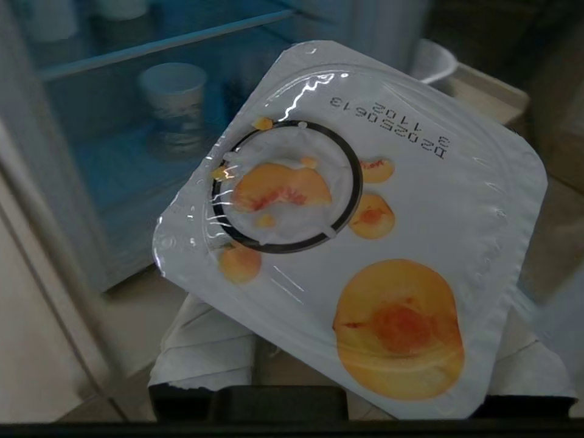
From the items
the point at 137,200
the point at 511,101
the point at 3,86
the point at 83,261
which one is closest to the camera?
the point at 3,86

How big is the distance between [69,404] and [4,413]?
0.051 metres

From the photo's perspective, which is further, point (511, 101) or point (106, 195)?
point (511, 101)

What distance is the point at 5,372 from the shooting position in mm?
364

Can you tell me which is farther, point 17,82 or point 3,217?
point 3,217

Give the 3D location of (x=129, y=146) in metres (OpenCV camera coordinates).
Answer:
(-0.205, -0.092, 0.507)

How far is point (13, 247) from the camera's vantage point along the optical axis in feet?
1.405

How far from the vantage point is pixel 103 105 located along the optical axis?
19.58 inches

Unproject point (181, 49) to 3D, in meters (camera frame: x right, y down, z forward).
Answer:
(-0.126, -0.193, 0.454)

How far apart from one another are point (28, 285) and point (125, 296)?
9.1cm

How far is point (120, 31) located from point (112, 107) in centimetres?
11.1

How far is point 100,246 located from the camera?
36.7 centimetres

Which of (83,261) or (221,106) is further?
(221,106)

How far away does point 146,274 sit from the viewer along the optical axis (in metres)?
0.444

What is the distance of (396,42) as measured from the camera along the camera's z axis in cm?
39.7

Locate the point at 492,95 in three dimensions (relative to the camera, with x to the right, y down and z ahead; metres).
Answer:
(0.414, -0.254, 0.800)

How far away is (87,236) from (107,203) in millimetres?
99

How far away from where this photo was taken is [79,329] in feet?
1.217

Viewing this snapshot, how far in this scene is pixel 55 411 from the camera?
1.129ft

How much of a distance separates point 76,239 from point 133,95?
240 mm

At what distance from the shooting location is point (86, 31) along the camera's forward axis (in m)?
0.402

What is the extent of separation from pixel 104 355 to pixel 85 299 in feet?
0.250

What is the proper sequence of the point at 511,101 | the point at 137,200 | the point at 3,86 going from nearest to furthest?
the point at 3,86 < the point at 137,200 < the point at 511,101
